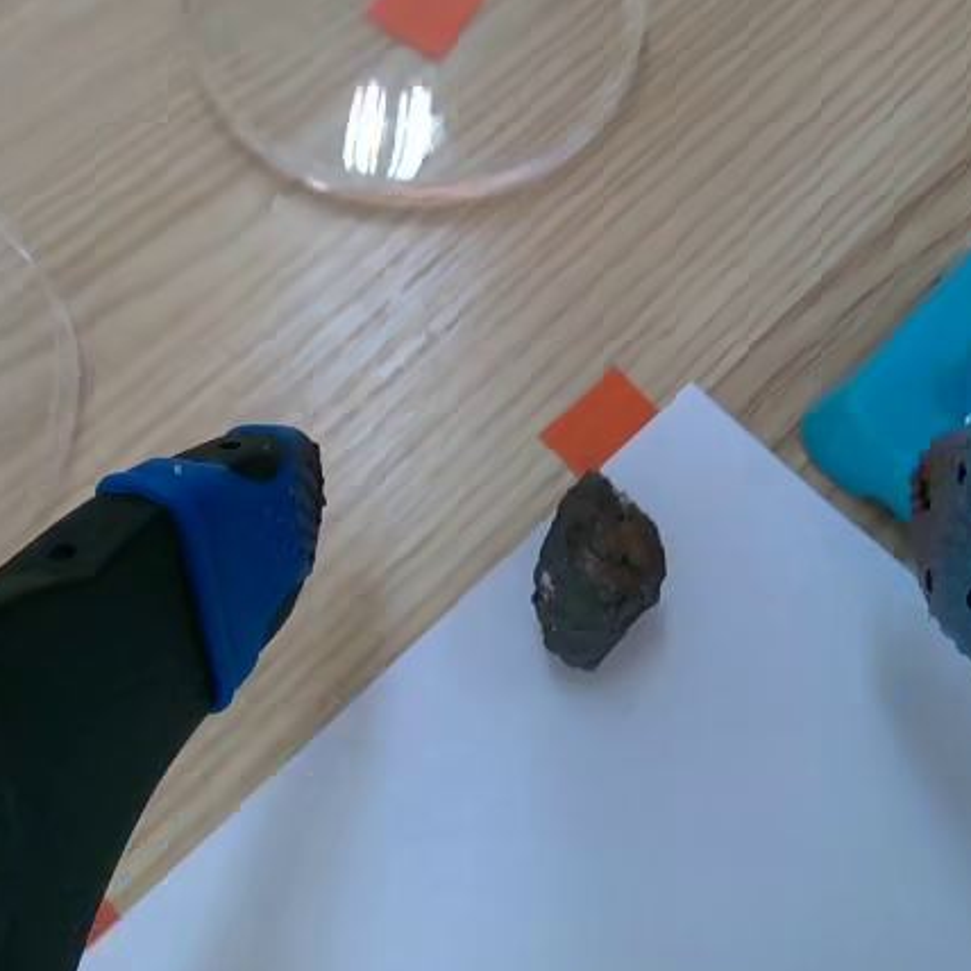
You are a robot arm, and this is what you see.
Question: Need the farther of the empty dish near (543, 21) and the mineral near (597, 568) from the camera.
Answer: empty dish

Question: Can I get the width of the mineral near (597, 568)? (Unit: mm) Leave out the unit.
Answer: 22

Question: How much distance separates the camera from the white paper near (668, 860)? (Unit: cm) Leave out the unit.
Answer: 13.1

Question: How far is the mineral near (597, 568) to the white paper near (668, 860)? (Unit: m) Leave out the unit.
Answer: 0.046

